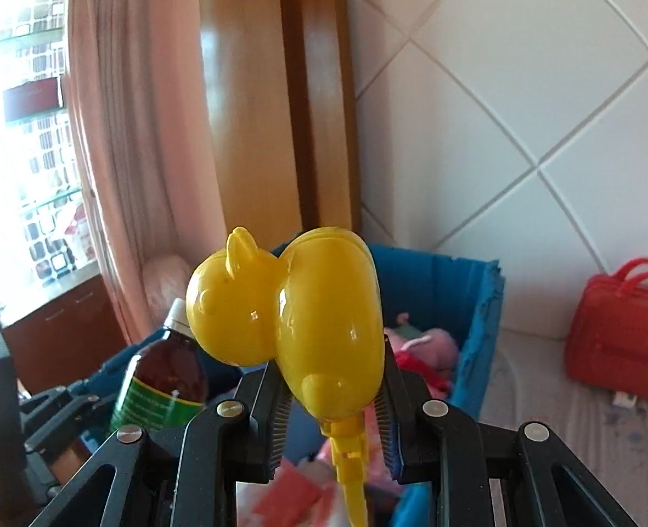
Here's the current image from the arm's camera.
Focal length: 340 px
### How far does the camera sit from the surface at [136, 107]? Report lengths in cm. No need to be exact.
The camera is 102cm from the surface at [136, 107].

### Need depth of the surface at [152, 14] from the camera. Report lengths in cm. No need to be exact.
91cm or so.

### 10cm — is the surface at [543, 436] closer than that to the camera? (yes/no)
Yes

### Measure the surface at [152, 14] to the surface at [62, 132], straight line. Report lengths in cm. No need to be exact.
61cm

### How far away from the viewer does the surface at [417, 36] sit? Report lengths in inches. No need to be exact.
24in from the camera.

